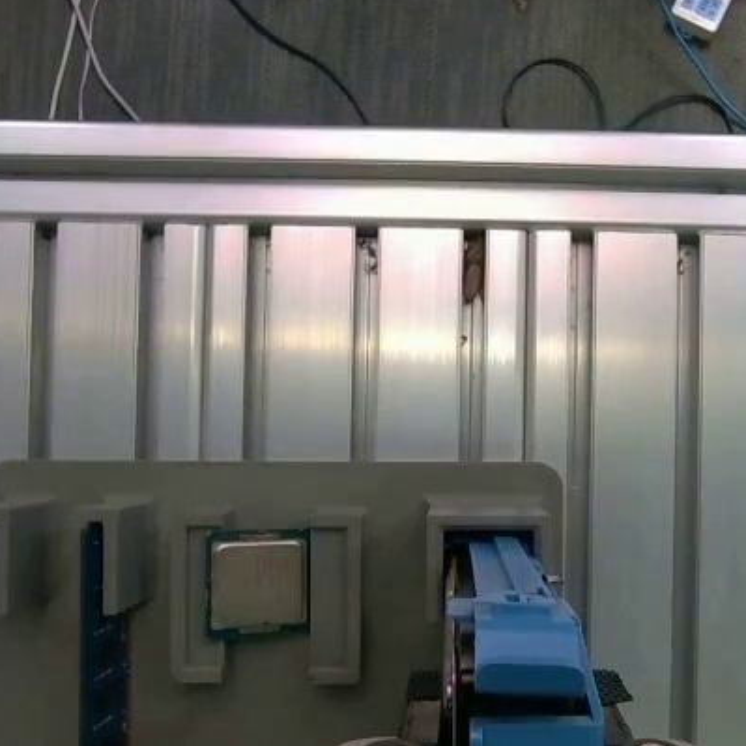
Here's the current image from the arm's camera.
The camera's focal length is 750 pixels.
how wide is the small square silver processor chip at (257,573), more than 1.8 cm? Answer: Yes.
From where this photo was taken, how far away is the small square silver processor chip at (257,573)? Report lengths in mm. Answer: Approx. 254 mm.
